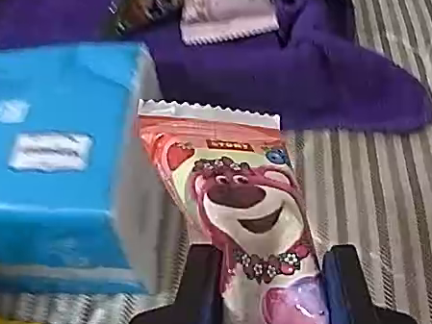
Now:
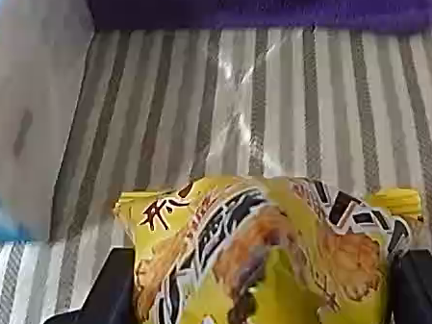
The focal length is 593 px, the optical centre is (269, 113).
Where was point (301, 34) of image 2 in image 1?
[328, 134]
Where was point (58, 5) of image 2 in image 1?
hidden
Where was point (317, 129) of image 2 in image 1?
[344, 208]
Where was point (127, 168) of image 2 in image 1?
hidden
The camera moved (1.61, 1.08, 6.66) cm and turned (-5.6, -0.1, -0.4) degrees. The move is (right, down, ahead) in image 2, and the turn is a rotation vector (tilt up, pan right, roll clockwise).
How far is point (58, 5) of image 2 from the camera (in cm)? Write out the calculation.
Same point in image 1: hidden, so can't triangulate
Depth by eye ≈ 16.5 cm
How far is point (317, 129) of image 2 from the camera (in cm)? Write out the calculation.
Same point in image 1: (344, 208)
Lens distortion: small
With the camera's turn undone = (344, 208) rotated by (5.6, 0.1, 0.4) degrees = (344, 150)
Disparity in x = 344 - 317 = 27 px
Pixels from centre = 344 - 269 = 75 px
Depth = (focal length × move right - pixels from centre × move ahead) / disparity = (593 × 1.61 - 75 × 6.66) / 27 = (954.73 - 499.5) / 27 = 455.23 / 27 = 16.9 cm
